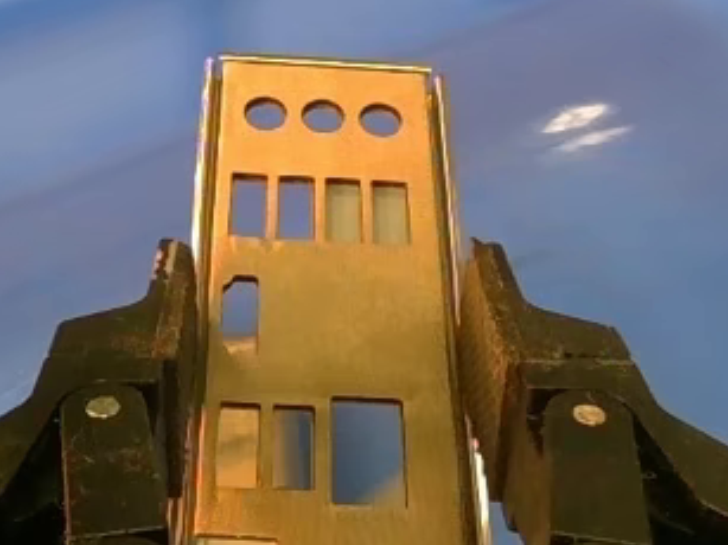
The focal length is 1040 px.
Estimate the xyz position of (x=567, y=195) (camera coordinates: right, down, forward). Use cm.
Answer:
(7.0, -2.7, 36.8)

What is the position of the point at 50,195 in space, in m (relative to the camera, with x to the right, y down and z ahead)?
(-0.109, -0.027, 0.351)

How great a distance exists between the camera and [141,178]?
0.359 m

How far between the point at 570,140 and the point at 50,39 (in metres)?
0.187

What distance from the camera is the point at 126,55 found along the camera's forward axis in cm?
33.9

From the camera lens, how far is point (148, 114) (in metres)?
0.361

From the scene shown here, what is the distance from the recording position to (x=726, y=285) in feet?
1.129

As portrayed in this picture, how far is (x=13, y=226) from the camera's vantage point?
0.341 meters

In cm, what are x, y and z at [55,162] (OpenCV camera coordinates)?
(-10.7, -3.8, 35.0)

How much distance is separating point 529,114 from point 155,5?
0.146 m

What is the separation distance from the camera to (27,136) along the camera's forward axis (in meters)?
0.337

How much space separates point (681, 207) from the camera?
36.5 centimetres

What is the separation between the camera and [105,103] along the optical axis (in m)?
0.348

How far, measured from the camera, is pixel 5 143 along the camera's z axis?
334 mm

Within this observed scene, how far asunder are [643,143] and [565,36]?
0.062 meters

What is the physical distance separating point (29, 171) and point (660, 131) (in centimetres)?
22.7
